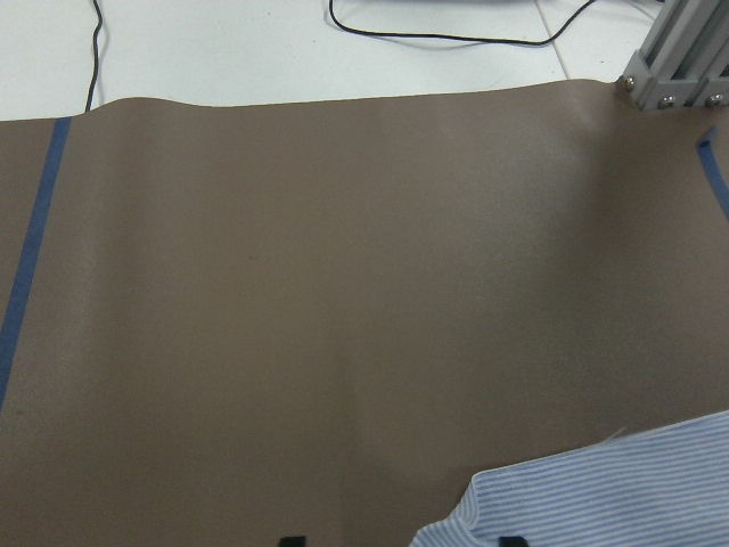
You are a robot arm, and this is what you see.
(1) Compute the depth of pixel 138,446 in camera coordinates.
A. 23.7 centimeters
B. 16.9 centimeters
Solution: A
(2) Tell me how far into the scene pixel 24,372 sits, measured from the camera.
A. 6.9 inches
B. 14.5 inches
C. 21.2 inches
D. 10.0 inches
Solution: D
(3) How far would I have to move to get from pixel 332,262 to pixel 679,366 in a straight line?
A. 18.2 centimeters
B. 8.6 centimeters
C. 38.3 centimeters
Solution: A
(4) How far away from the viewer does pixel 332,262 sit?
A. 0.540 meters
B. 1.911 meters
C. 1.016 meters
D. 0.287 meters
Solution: D
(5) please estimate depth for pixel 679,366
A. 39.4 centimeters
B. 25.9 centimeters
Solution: B
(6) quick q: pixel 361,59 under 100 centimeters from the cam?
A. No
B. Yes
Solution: B
